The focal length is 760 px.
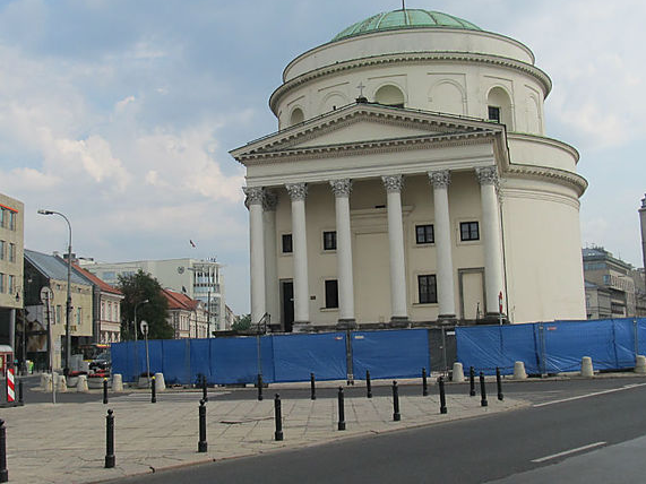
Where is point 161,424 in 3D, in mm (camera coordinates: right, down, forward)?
(-4026, 4549, 18852)

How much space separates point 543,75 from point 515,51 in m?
3.11

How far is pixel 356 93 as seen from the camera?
54.7m

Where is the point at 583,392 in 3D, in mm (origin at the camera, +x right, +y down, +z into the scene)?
(8211, 4763, 23959)

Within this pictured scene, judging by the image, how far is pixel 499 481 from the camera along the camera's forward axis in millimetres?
9705

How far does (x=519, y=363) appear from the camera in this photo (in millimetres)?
31659

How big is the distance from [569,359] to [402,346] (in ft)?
23.6

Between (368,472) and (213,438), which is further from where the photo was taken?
(213,438)

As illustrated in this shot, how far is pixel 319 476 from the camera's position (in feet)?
35.2

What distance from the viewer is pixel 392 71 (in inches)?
2145

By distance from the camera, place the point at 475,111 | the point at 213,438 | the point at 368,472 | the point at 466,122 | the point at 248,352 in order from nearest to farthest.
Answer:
the point at 368,472 < the point at 213,438 < the point at 248,352 < the point at 466,122 < the point at 475,111

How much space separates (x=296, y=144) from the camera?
47000mm

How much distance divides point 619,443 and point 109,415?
27.6 ft

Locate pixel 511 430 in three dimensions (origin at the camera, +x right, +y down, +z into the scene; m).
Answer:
(3.73, 3.72, 14.98)

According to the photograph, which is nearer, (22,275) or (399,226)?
(399,226)

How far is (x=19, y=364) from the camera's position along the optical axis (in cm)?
7902

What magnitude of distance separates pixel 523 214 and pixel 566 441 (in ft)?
146

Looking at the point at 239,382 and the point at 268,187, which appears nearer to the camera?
the point at 239,382

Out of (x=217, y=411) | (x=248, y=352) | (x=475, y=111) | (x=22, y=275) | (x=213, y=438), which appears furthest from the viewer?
(x=22, y=275)

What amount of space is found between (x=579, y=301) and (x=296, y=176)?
24691 mm

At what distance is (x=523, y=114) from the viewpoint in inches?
2284

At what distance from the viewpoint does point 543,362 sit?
3243 centimetres

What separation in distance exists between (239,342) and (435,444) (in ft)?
68.5
